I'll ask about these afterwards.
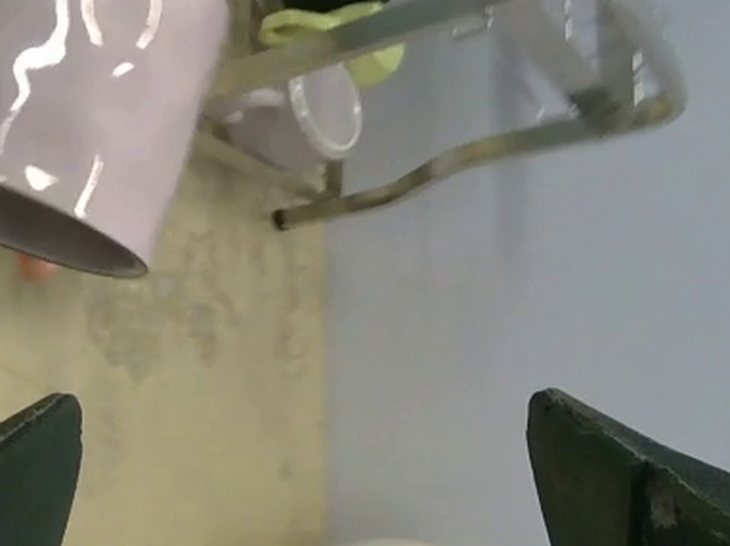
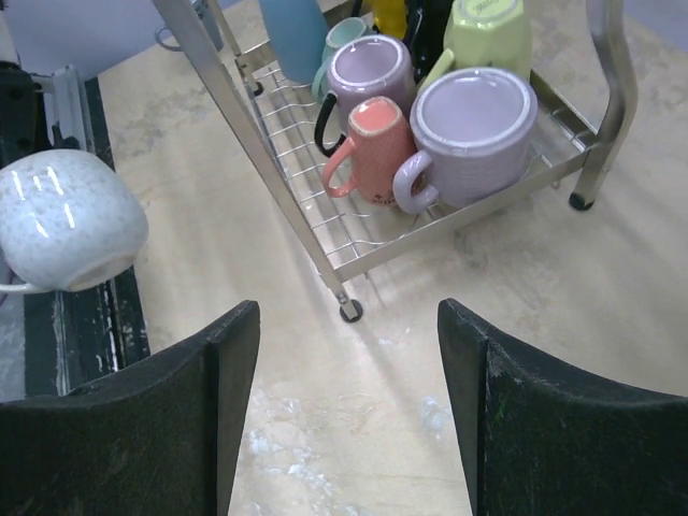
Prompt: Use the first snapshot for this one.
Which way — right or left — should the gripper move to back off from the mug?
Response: right

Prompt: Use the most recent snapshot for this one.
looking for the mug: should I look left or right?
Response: left

